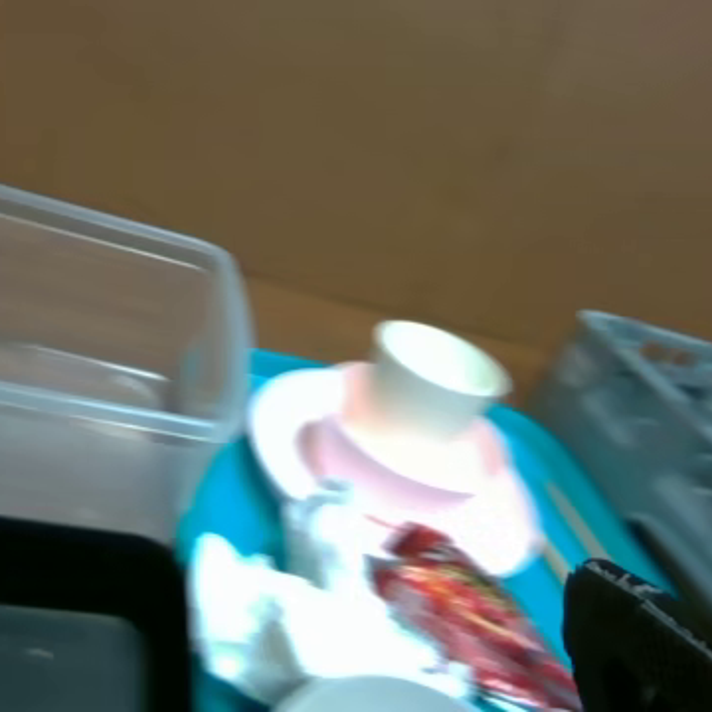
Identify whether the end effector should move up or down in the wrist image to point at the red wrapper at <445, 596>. Down
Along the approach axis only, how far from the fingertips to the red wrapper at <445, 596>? 0.153 m
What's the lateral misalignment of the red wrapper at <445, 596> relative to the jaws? Right: 0.088 m
